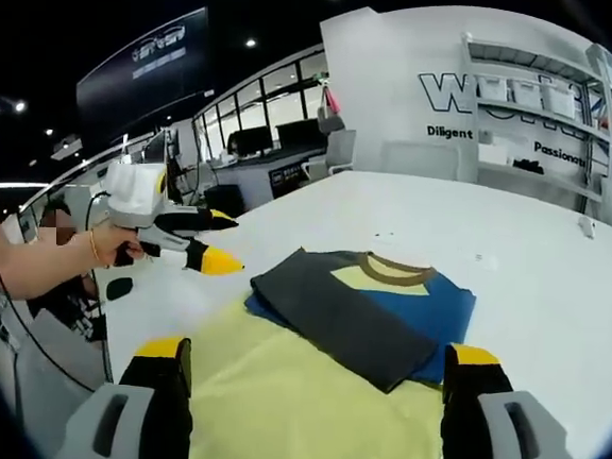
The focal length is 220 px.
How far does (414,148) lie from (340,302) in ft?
3.359

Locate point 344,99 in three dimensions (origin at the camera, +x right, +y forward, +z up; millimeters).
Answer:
(475, 2465, 1652)

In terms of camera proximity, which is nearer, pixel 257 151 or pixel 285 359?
pixel 285 359

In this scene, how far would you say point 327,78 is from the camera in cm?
299.4

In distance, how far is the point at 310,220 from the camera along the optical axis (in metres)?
0.621

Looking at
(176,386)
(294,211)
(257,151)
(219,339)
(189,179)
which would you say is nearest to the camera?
(176,386)

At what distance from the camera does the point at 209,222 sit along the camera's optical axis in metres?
0.275

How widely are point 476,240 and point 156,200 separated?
57.1cm

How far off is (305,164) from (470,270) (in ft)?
7.396

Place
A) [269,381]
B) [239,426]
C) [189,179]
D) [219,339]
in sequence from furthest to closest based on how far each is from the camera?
[189,179] > [219,339] > [269,381] > [239,426]

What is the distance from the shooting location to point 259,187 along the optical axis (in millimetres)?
2331

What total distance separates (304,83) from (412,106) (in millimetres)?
2051

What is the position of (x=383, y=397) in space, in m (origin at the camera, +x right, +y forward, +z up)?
(0.078, 0.171, -0.170)

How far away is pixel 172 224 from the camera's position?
9.78 inches

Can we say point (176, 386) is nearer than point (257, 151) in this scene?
Yes

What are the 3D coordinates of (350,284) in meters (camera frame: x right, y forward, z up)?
(0.071, 0.347, -0.087)

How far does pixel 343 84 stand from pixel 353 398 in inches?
118.57

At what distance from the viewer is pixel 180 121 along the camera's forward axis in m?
4.785

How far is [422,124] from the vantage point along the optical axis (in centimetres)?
209.2

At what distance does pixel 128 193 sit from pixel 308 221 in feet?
1.565

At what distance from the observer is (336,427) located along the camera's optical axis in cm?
15.1

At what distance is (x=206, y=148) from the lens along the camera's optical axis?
16.997 ft

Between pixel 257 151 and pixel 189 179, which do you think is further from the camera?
pixel 189 179
